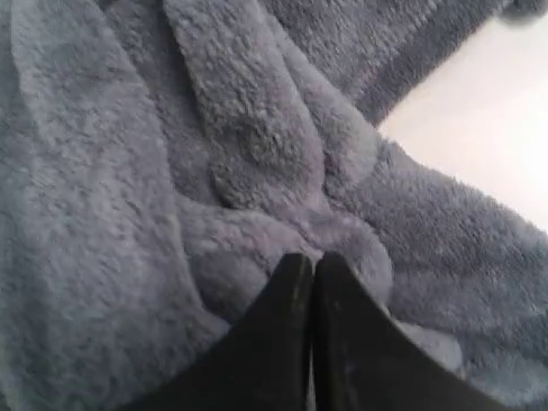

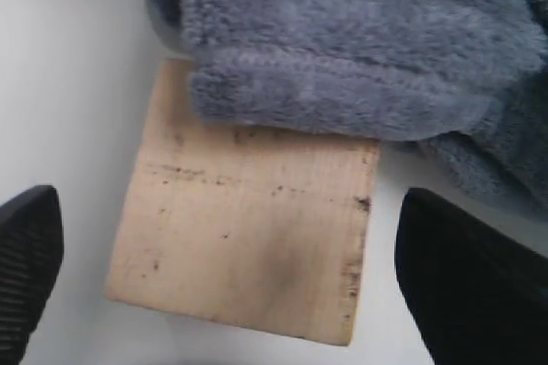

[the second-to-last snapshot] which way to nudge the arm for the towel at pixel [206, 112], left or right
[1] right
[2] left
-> [2]
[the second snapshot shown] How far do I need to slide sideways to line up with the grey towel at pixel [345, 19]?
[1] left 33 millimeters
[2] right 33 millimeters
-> [2]
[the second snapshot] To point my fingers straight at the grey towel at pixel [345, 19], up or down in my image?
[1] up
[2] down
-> [1]
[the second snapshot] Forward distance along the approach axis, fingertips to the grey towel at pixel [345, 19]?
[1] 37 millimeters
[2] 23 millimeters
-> [1]
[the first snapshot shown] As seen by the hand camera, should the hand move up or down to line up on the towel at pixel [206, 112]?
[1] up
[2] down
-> [1]
